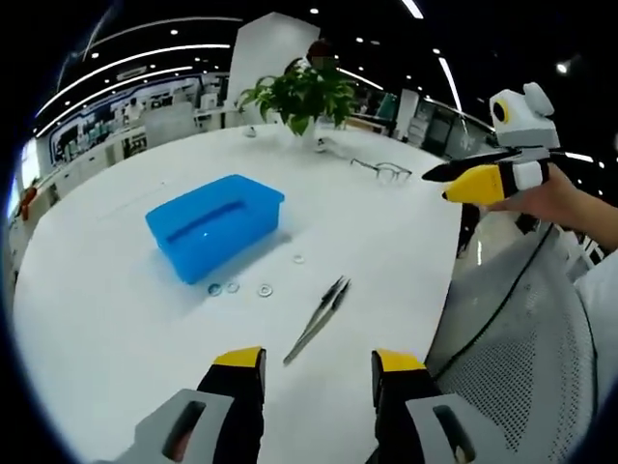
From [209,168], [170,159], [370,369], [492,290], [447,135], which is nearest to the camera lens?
[370,369]

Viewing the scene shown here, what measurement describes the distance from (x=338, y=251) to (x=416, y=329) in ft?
0.478

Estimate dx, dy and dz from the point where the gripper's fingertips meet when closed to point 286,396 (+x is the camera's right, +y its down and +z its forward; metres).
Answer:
(-0.032, 0.065, 0.022)

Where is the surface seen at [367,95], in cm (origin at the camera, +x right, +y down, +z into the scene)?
(119.6, -392.9, 398.2)

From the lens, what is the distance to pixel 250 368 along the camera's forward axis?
80 millimetres

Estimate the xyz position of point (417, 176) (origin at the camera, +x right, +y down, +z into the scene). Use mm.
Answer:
(364, -275, 666)

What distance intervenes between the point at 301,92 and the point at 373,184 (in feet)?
1.092

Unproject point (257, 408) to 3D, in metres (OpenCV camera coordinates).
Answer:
(-0.026, 0.065, 0.062)

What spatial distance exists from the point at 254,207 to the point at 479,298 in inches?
14.30

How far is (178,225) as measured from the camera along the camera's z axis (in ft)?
0.808

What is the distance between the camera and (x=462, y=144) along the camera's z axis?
3.962m

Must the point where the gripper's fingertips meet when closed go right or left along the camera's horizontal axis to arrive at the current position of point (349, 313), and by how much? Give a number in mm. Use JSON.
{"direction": "right", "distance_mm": 27}

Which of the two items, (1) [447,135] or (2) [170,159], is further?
(1) [447,135]

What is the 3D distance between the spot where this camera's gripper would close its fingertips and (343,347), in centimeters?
7.6

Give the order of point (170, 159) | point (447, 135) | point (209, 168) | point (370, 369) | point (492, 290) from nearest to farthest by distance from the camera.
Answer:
point (370, 369), point (492, 290), point (209, 168), point (170, 159), point (447, 135)

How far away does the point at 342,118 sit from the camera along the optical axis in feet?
1.928

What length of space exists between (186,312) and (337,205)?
1.009 feet

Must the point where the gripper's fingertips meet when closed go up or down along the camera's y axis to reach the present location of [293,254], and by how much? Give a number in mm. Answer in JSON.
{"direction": "up", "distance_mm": 52}

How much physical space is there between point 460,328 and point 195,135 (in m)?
1.157

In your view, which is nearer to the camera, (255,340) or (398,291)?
(255,340)

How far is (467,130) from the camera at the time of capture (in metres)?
3.633

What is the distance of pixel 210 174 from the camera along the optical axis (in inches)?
16.35

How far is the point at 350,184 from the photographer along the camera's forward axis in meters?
0.469

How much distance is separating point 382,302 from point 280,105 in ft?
2.037

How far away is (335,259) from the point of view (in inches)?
10.58

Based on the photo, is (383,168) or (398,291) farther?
(383,168)

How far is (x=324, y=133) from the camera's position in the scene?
0.963 m
